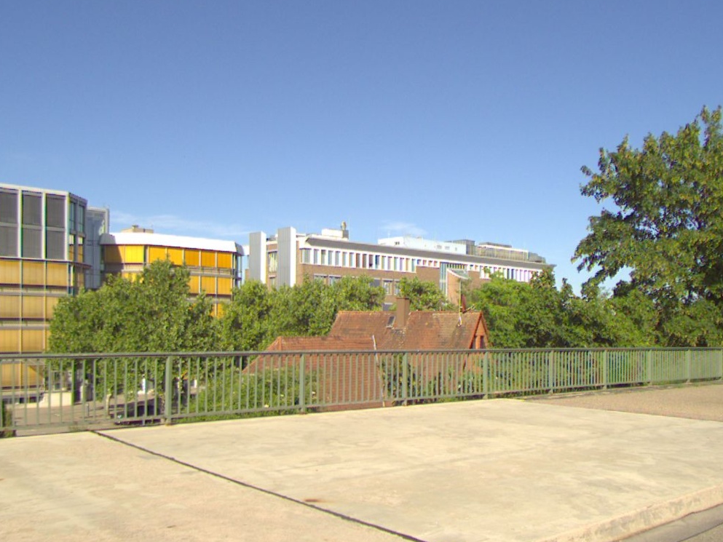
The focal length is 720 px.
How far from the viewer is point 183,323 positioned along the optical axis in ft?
183

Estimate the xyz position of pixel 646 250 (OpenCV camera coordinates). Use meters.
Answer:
(11.31, -0.73, 29.34)

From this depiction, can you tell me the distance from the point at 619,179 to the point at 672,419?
2044cm

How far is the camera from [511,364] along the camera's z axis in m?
17.5

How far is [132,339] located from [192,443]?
5033 centimetres

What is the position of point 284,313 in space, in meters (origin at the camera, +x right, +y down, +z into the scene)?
(-7.58, 4.10, 70.50)

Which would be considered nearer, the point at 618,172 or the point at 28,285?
the point at 618,172

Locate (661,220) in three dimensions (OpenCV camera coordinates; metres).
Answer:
(12.11, -1.94, 30.00)

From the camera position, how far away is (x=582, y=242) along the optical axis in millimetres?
32619

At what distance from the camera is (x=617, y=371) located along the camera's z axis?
17914mm

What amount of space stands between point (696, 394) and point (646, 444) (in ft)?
27.1

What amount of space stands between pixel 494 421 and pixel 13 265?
245 feet

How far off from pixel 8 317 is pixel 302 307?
32.4 m

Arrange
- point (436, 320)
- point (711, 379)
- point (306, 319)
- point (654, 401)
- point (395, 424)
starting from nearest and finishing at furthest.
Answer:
point (395, 424) < point (654, 401) < point (711, 379) < point (436, 320) < point (306, 319)

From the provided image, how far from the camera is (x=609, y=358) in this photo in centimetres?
1734

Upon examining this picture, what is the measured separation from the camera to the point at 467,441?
8702 millimetres

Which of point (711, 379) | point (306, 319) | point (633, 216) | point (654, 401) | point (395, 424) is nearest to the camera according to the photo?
point (395, 424)

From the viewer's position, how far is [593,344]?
18.3 m

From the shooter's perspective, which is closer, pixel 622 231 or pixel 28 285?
pixel 622 231

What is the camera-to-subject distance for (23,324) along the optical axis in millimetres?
74563

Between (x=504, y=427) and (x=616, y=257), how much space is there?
86.3 feet

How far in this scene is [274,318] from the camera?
7518 cm

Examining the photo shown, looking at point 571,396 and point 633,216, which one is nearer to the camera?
point 571,396
